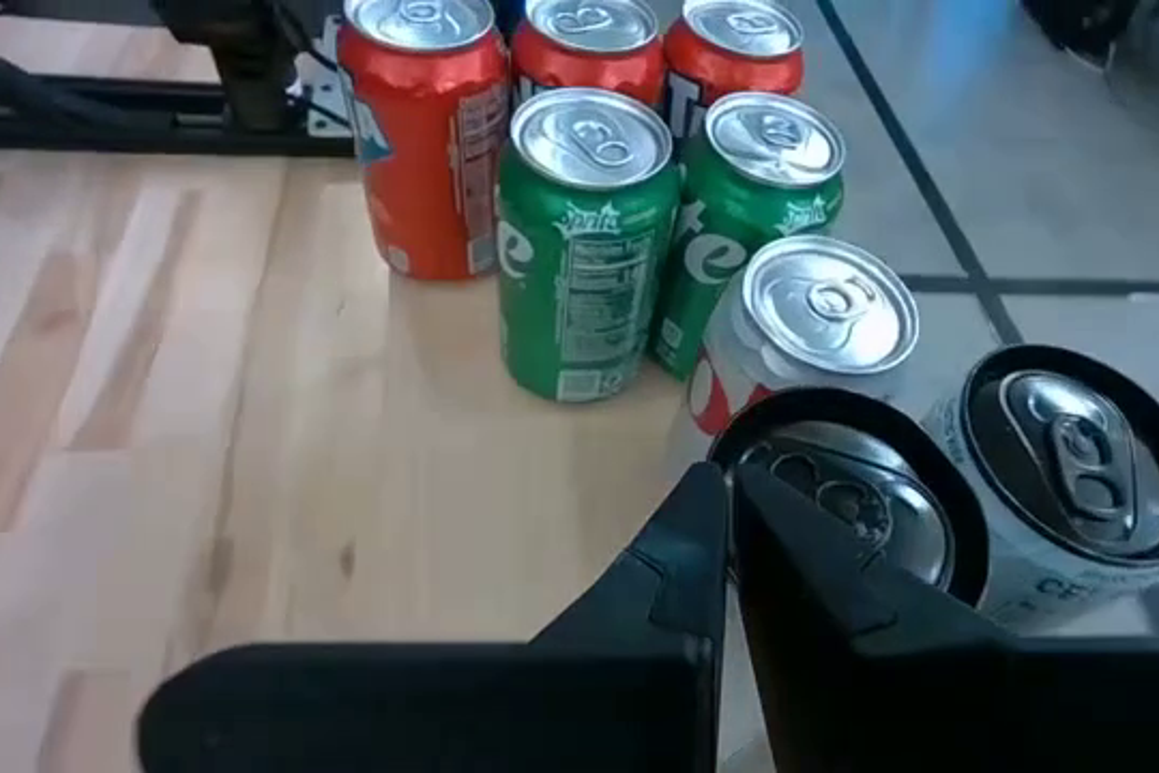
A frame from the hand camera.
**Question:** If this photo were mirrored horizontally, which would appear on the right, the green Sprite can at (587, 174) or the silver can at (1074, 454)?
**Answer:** The green Sprite can

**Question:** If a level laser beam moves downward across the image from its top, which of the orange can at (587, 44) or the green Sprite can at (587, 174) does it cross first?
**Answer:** The orange can

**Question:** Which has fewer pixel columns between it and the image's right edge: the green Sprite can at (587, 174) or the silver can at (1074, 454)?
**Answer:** The silver can

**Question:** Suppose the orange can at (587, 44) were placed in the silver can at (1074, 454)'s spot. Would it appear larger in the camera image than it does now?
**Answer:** Yes

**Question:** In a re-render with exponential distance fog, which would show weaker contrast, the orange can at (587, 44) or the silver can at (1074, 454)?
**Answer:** The orange can

